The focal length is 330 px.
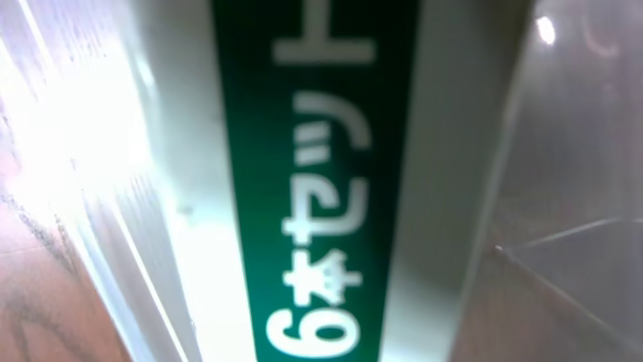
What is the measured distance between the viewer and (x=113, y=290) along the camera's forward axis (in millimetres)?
213

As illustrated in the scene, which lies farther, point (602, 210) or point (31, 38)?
point (602, 210)

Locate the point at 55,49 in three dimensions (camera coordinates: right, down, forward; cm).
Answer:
(-14.5, -7.1, 17.8)

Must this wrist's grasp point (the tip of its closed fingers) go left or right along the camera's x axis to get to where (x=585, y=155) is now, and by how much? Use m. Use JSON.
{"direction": "right", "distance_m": 0.166}

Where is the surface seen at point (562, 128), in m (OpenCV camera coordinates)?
(0.148, -0.031, 0.196)

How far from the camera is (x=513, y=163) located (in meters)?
0.200

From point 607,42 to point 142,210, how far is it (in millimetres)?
292

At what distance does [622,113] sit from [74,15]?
1.048ft

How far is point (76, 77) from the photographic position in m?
0.181

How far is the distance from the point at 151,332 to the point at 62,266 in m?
0.071

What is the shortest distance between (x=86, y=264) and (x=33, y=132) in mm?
86

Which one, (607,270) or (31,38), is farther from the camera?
(607,270)

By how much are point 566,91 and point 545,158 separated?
0.041 metres

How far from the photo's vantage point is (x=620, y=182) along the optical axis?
0.674 ft

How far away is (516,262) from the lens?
8.52 inches

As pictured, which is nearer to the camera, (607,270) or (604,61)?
(604,61)

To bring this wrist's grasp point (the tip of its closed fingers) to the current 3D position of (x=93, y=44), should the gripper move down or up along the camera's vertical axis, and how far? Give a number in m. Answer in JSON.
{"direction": "up", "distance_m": 0.109}

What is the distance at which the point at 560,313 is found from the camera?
226mm

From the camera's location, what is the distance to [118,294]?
213mm

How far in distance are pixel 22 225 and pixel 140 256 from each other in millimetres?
73

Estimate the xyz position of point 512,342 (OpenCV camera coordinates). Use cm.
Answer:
(13.9, 11.6, 23.1)

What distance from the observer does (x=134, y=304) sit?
21.6 cm

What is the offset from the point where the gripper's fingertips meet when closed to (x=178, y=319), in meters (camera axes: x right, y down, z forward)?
(-0.094, 0.059, 0.124)

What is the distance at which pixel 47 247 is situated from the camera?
204 mm

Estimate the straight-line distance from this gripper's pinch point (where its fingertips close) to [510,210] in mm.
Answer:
168
